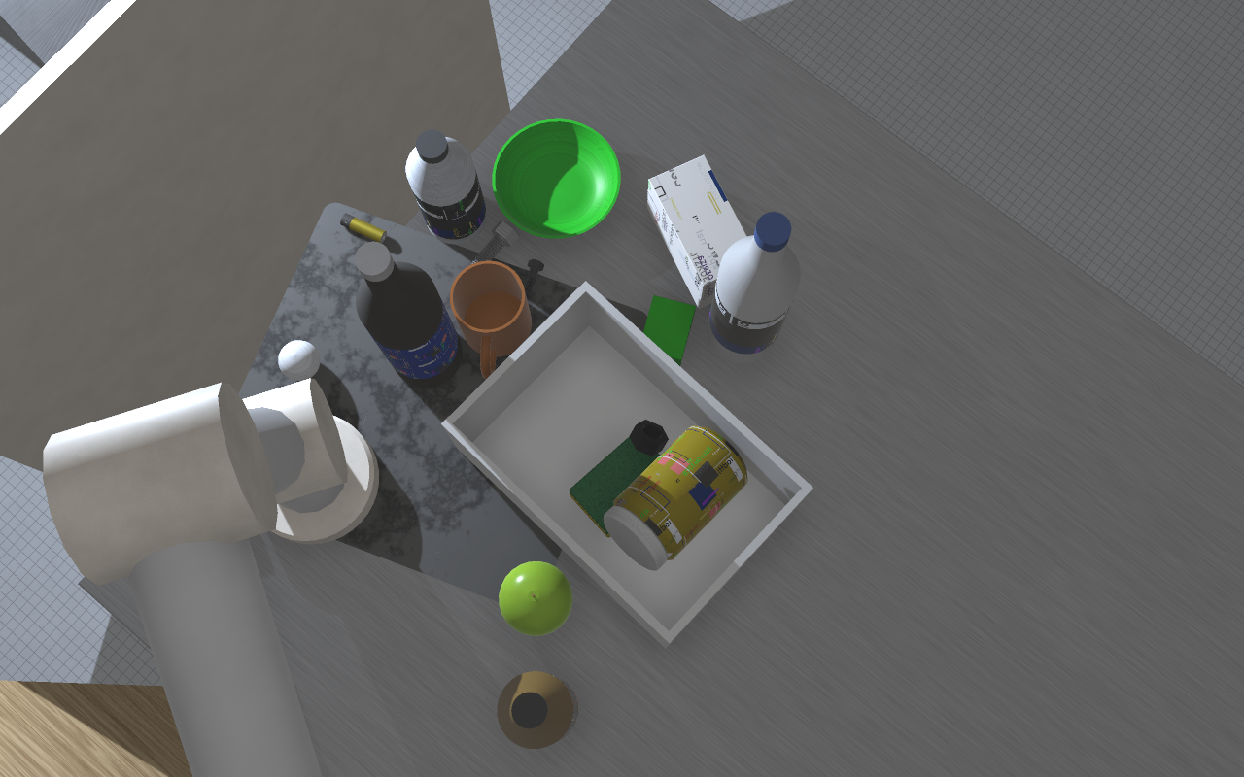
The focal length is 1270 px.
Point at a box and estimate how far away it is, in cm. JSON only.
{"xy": [694, 223], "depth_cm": 130.7}
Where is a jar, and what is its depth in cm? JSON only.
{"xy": [675, 497], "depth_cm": 120.1}
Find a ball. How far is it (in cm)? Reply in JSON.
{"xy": [298, 360], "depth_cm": 131.3}
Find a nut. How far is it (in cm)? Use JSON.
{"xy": [648, 437], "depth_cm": 127.1}
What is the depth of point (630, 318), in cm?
136.6
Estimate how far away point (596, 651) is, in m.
1.28
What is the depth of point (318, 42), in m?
1.63
